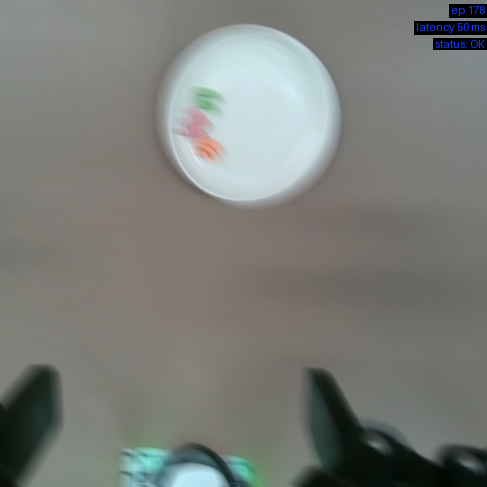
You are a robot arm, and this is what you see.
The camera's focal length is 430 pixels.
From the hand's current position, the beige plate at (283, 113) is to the right.
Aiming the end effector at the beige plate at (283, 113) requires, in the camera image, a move up.
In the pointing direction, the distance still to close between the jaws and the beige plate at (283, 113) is 36.0 centimetres.
